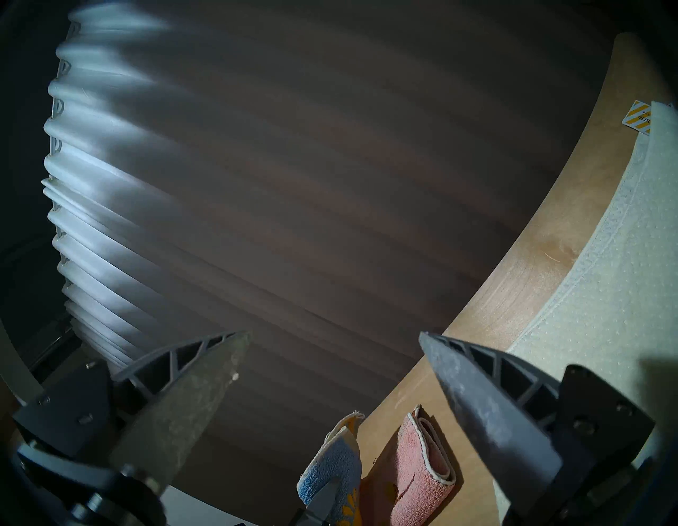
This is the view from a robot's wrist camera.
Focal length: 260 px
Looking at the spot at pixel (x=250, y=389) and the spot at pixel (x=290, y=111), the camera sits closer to the spot at pixel (x=290, y=111).
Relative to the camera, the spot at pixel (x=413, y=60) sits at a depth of 0.660m.
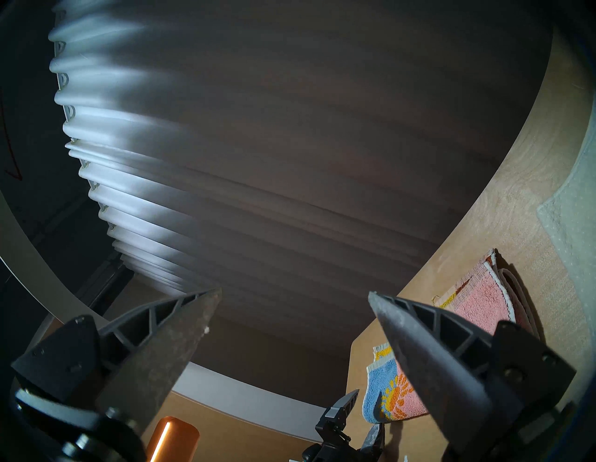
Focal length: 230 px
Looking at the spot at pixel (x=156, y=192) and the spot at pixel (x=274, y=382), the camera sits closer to the spot at pixel (x=156, y=192).
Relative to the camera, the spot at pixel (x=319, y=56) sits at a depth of 0.689m.
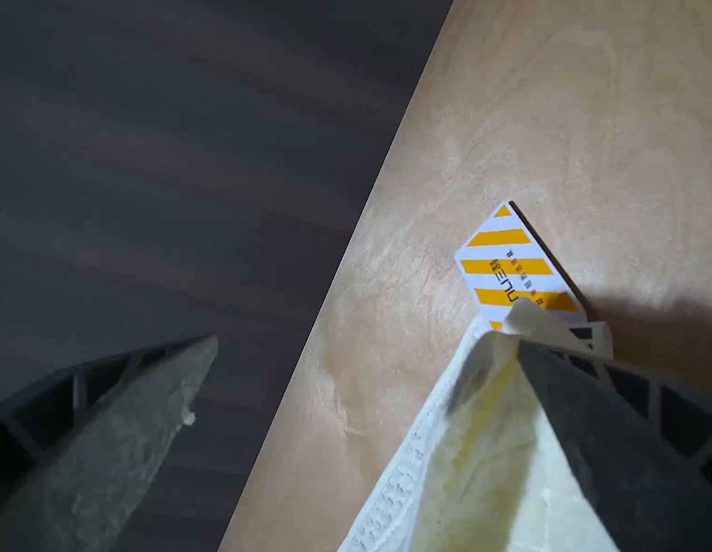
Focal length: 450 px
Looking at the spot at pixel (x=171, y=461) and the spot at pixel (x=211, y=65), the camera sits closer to the spot at pixel (x=211, y=65).
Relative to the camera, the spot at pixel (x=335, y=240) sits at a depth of 0.941m.
